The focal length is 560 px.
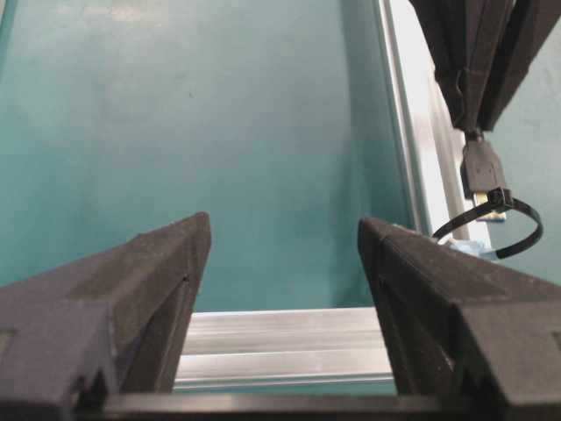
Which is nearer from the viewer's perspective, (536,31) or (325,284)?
(536,31)

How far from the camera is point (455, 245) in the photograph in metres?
0.264

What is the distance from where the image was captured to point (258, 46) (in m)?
0.354

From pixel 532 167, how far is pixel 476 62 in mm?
157

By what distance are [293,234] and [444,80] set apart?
12.3 centimetres

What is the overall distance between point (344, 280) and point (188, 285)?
16.2cm

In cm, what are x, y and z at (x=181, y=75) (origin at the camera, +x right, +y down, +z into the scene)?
(-5.5, -8.0, 34.1)

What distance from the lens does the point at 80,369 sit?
0.085 metres

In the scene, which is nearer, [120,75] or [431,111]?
[431,111]

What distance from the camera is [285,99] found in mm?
338

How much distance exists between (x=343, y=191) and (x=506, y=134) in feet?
0.360

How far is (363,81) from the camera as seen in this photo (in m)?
0.346

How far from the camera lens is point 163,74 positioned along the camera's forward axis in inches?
13.42

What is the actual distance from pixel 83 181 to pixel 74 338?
23.4 centimetres

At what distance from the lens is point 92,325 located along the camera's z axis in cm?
8.8

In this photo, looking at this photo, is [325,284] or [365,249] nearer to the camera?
[365,249]

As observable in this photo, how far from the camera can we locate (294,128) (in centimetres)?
32.9

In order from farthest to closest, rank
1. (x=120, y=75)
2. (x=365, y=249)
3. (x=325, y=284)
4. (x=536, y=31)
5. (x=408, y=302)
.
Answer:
(x=120, y=75), (x=325, y=284), (x=536, y=31), (x=365, y=249), (x=408, y=302)

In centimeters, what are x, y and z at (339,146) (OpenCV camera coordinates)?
(4.0, -3.5, 32.6)

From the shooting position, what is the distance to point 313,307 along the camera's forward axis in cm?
28.5

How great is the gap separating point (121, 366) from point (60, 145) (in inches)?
9.84

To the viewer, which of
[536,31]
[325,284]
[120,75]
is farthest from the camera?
[120,75]

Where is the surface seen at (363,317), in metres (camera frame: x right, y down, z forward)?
(0.042, 0.050, 0.254)
